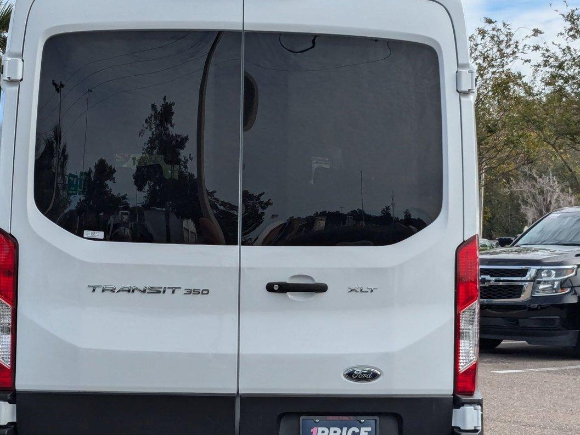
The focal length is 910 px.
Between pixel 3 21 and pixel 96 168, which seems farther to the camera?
pixel 3 21

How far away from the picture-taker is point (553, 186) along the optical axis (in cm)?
5072

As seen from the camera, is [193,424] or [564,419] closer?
[193,424]

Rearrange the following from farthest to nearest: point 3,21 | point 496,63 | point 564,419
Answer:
1. point 496,63
2. point 3,21
3. point 564,419

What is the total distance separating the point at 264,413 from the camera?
3.58 meters

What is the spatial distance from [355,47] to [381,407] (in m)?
1.43

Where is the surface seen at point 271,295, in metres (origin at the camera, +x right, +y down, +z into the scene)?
(-0.07, 0.31, 3.56)

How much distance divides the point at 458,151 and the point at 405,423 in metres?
1.11

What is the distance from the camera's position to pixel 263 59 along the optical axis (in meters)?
3.63

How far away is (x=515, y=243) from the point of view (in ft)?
41.9

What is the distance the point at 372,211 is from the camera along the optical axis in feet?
11.9

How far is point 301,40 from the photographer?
144 inches

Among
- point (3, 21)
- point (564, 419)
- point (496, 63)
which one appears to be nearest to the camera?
point (564, 419)

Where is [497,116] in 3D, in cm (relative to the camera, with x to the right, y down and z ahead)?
(605, -296, 2713)

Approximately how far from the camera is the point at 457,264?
12.0ft

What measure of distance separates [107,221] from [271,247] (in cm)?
65

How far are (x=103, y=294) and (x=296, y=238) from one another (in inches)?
30.7

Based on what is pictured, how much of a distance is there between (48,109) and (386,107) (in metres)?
1.35

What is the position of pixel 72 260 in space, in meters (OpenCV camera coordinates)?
(-0.85, 0.17, 3.52)

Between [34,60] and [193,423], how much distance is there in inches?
61.6

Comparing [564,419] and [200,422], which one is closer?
[200,422]

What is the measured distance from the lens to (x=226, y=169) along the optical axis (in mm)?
3583

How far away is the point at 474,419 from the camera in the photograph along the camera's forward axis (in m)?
3.66
